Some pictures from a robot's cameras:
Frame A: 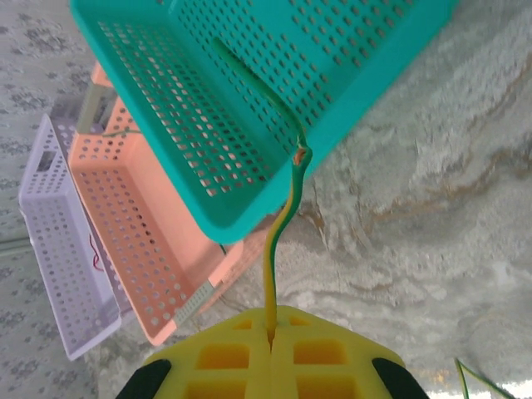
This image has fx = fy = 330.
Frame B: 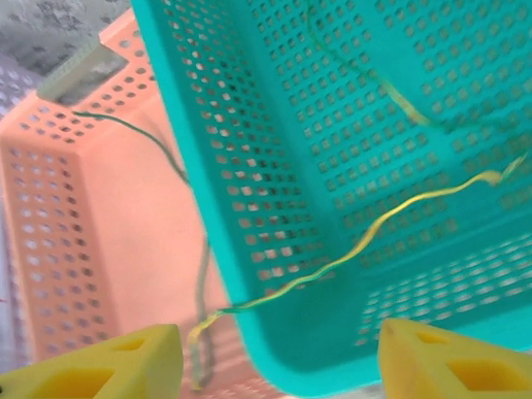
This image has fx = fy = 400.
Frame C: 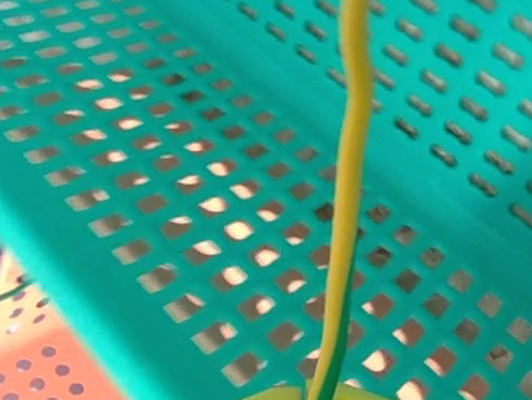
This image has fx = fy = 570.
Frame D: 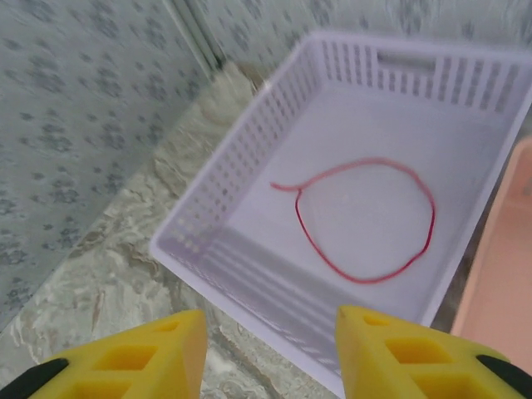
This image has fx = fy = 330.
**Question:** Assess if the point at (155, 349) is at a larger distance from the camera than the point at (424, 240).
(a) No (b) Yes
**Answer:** a

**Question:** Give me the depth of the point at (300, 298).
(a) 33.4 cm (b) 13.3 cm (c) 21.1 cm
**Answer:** a

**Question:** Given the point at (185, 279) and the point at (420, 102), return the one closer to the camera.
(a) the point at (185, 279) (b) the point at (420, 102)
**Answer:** a

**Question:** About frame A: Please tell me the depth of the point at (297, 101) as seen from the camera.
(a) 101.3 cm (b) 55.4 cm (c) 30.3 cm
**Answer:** c

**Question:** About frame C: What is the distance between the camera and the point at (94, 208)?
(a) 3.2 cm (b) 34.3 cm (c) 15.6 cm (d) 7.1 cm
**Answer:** c

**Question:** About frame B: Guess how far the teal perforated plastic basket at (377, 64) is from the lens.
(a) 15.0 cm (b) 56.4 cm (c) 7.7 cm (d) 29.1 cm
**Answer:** d

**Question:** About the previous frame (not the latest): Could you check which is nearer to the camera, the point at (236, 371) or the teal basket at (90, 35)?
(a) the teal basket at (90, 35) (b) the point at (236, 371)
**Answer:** b

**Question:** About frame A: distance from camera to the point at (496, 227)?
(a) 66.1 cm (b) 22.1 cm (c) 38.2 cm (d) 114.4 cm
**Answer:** b

